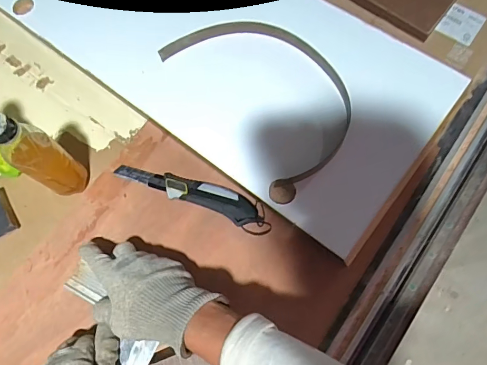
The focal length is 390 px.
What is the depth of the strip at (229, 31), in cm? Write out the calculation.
Edges: (190, 33), (324, 166)
Actual size parallel to the image plane ≈ 26.5 cm
Apparent size = √((324 - 190)² + (166 - 33)²) = 189 px
Distance = focal length × actual size / apparent size = 390 × 26.5 / 189 = 54.7 cm
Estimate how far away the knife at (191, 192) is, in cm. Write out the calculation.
Edges: (122, 164), (269, 224)
Actual size parallel to the image plane ≈ 21.6 cm
Apparent size = √((269 - 122)² + (224 - 164)²) = 159 px
Distance = focal length × actual size / apparent size = 390 × 21.6 / 159 = 53.0 cm
